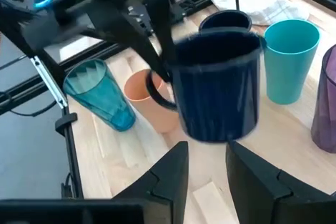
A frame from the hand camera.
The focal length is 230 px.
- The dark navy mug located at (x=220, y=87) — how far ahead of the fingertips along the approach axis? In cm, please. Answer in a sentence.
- Looking down the gripper's axis, the fingertips are behind the dark navy mug located at (x=220, y=87) by 9.7 cm.
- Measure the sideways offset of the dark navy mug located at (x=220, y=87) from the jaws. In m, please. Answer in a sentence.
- The off-center distance of the dark navy mug located at (x=220, y=87) from the gripper centerline is 0.017 m right.
